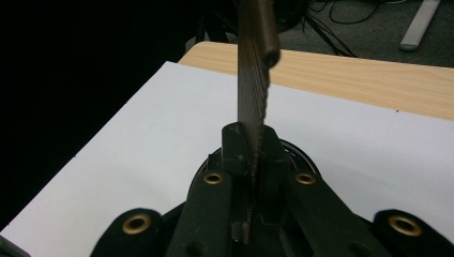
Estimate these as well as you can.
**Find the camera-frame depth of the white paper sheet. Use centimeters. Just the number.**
33.4

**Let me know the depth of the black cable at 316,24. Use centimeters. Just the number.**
139.1

